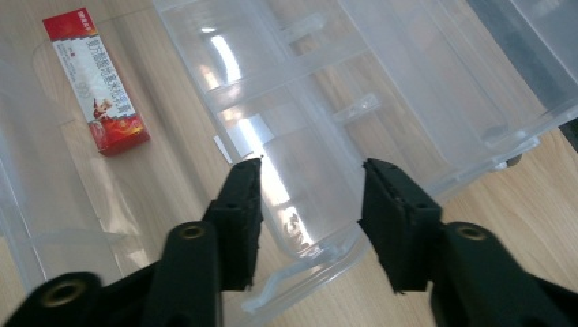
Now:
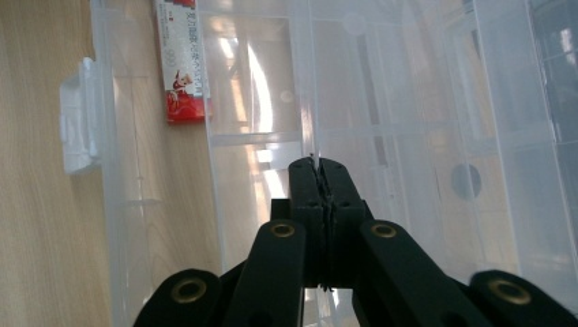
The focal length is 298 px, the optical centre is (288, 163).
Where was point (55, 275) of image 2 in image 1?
out of view
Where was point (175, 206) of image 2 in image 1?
hidden
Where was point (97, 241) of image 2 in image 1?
hidden
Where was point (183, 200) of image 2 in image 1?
hidden
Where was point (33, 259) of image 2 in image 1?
out of view
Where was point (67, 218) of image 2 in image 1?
hidden
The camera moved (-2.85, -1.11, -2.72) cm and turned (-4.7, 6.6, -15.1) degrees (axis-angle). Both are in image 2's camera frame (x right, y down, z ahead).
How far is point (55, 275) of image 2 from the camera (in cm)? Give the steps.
Same point in image 1: out of view, so can't triangulate
Depth ≈ 24.2 cm
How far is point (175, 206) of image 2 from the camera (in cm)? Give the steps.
Same point in image 1: hidden, so can't triangulate
Depth ≈ 27.7 cm
